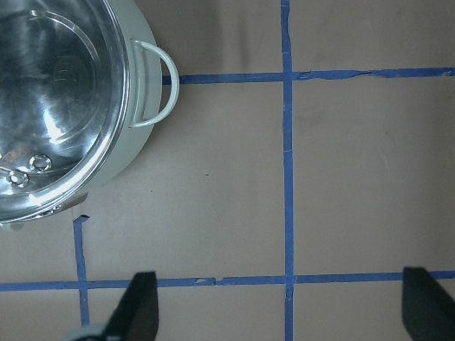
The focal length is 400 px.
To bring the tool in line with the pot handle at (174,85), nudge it left.
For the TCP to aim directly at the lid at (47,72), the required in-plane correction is 218 millimeters left and 92 millimeters up.
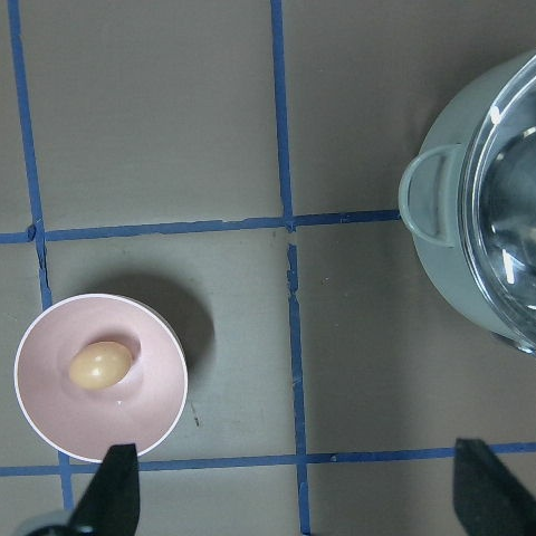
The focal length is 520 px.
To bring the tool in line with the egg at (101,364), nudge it left.
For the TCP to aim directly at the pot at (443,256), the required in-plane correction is 133 millimeters right and 41 millimeters up.
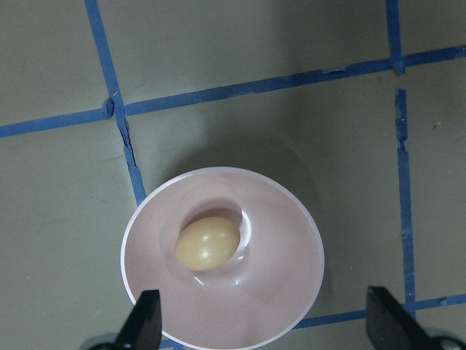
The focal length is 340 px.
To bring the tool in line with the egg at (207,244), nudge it left.
